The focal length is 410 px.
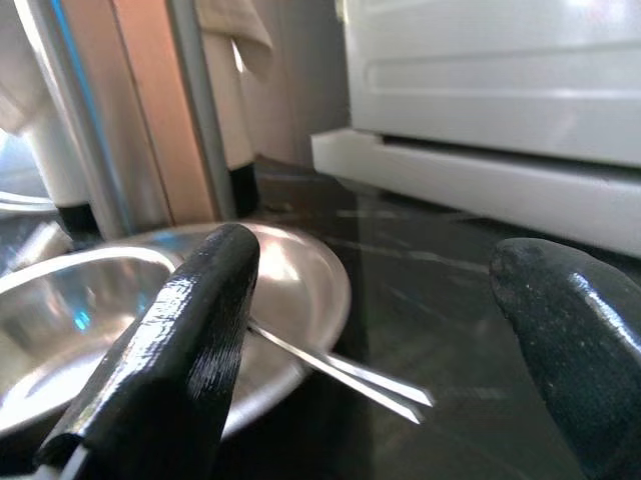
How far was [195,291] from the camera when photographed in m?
0.068

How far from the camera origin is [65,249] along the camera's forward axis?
1.082ft

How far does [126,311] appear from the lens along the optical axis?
0.221 m

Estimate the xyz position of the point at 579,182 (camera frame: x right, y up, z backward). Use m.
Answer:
(0.200, 0.042, -0.317)

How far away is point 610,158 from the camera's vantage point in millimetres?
300

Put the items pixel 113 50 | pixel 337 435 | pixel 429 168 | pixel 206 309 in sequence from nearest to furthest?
pixel 206 309 → pixel 337 435 → pixel 113 50 → pixel 429 168

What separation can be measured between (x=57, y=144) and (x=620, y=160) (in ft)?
1.505

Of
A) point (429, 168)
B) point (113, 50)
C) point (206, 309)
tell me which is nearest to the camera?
point (206, 309)

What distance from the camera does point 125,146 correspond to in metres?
0.285

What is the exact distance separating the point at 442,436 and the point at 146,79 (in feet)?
0.881

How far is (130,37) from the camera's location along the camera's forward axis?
25.4 centimetres

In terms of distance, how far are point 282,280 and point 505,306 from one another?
15.9cm

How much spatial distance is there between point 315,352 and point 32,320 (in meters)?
0.147

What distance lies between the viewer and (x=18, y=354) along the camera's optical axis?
189 millimetres

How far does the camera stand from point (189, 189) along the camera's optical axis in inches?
12.17

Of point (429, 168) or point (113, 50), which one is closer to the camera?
point (113, 50)

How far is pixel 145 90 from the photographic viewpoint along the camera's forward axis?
0.270 meters

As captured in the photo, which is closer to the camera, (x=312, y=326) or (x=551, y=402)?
(x=551, y=402)

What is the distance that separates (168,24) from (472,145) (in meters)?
0.286

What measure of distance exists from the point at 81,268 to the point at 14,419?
0.376ft

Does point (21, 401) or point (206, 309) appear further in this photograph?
point (21, 401)

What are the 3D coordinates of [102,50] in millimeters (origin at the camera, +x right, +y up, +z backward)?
(-140, 118, -254)

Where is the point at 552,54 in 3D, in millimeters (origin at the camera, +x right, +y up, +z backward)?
(174, 139, -308)
